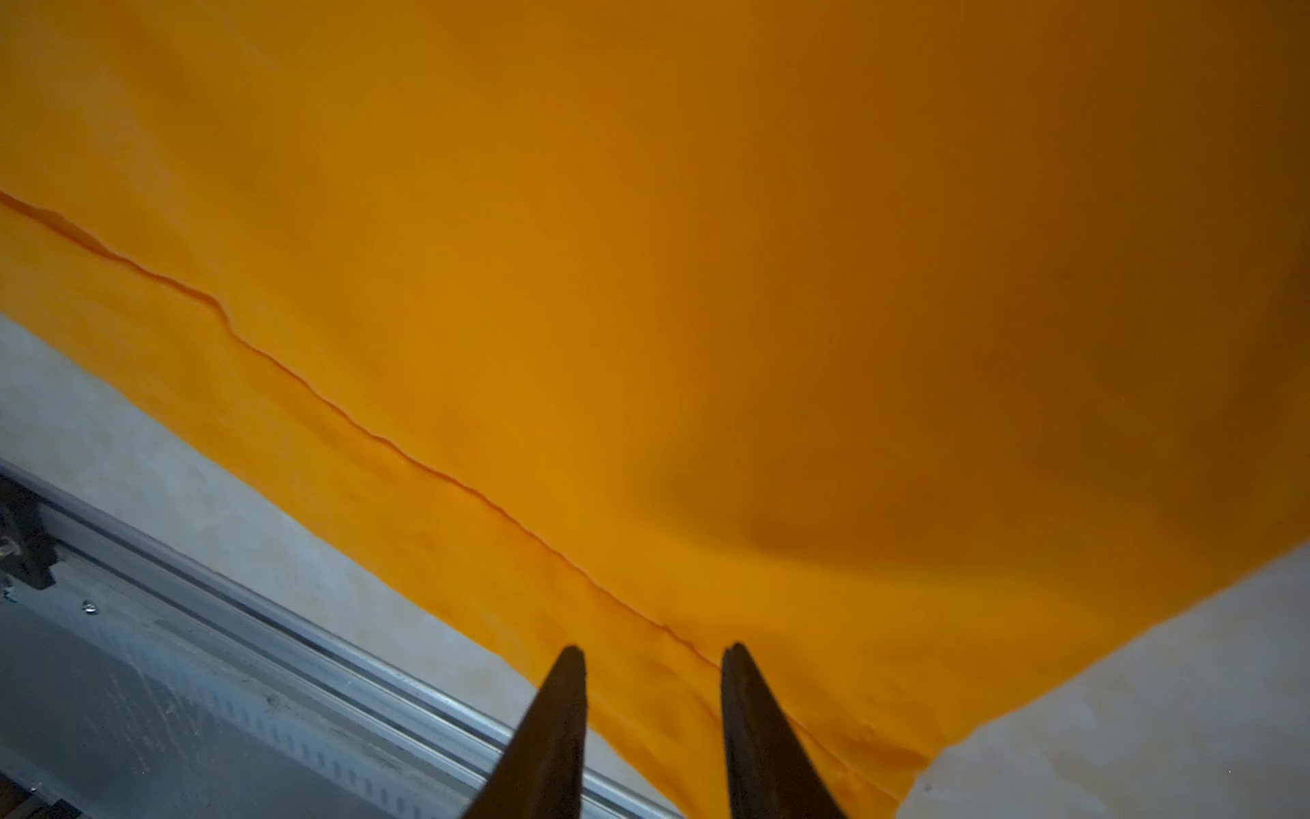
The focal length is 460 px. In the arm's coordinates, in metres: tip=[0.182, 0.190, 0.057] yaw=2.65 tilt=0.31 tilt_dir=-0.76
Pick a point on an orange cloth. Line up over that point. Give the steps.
Orange cloth: at (830, 299)
Going straight down, the gripper lands at: (690, 534)
Offset right in the picture ~ 0.030 m
Offset up in the picture ~ 0.065 m
Picture right, in the arm's axes = (cos(yaw), sin(yaw)) = (cos(2.65), sin(2.65)) = (-0.882, 0.472)
Picture up, in the arm's axes = (-sin(yaw), cos(yaw)) = (-0.472, -0.882)
Move = offset right * picture right + offset up * picture up = 0.030 * (-0.882, 0.472) + 0.065 * (-0.472, -0.882) = (-0.057, -0.043) m
New position = tip + move = (0.182, 0.190) + (-0.057, -0.043) = (0.125, 0.147) m
Distance to move = sqrt((-0.057)**2 + (-0.043)**2) = 0.071 m
Lined up before the move (within 0.02 m)? 0.071 >= 0.02, so no
